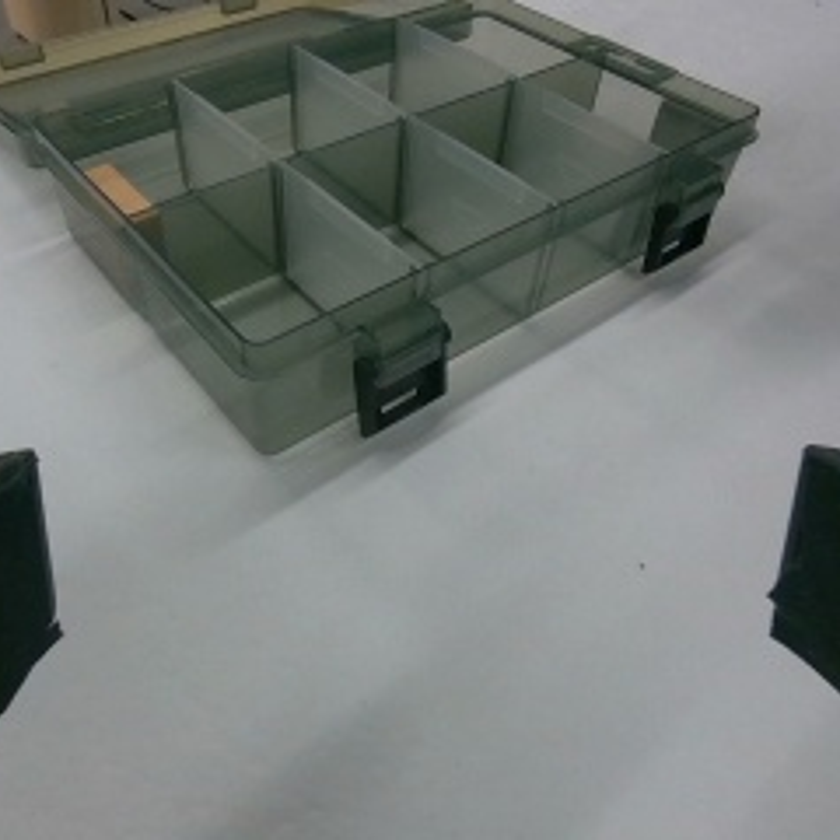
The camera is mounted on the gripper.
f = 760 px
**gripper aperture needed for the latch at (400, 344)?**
Roughly 25 mm.

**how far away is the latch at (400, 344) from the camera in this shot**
Roughly 185 mm.

